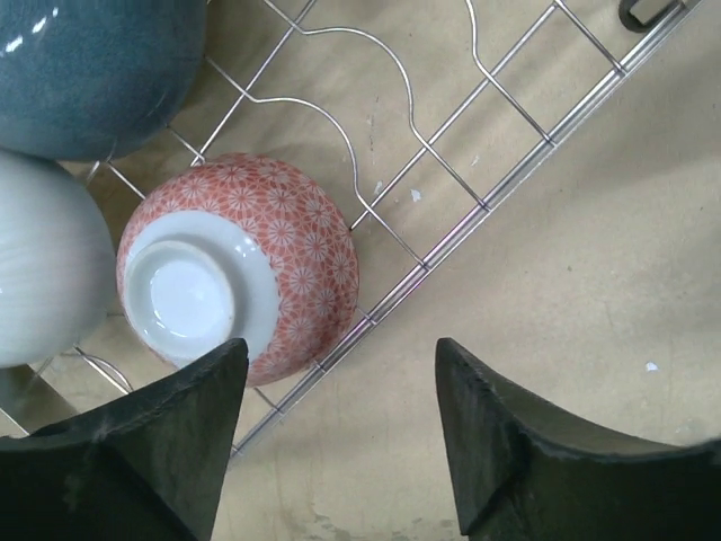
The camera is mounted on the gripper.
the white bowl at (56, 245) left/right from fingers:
Left: 13.9 centimetres.
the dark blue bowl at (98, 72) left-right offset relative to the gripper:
Left: 9.5 centimetres.
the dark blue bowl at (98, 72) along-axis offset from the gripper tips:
8.9 centimetres.
